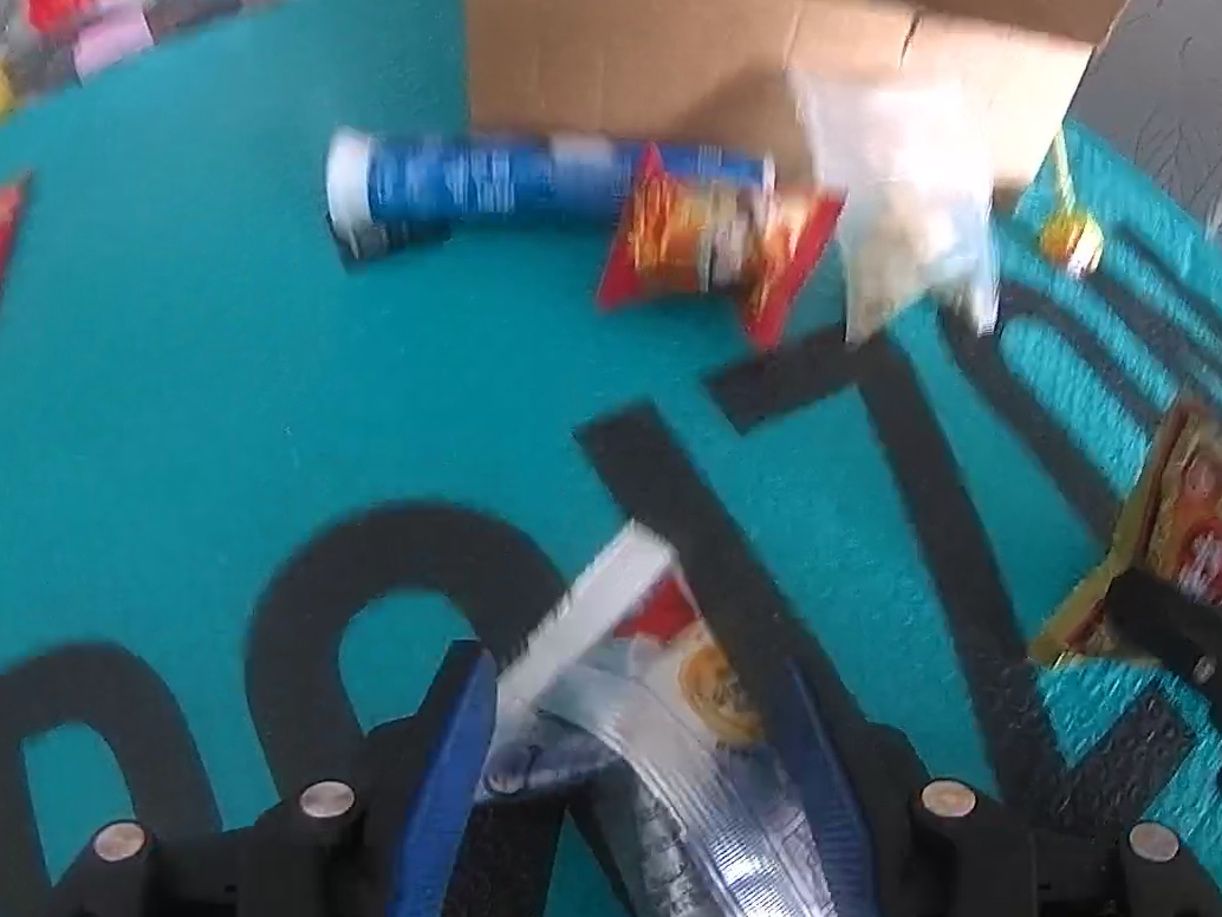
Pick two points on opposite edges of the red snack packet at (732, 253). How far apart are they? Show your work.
Real size ≈ 5.7 cm
Edges: (620, 224), (809, 274)
Size in the image = √((809 − 620)² + (274 − 224)²) = 196 px
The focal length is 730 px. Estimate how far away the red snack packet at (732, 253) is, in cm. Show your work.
Distance = focal length × real size / size in the image = 730 × 5.7 / 196 = 21.2 cm
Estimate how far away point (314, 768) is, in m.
0.139
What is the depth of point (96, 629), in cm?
14.7
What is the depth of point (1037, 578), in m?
0.179
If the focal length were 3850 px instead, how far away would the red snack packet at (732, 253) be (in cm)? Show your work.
Distance = focal length × real size / size in the image = 3850 × 5.7 / 196 = 112.0 cm
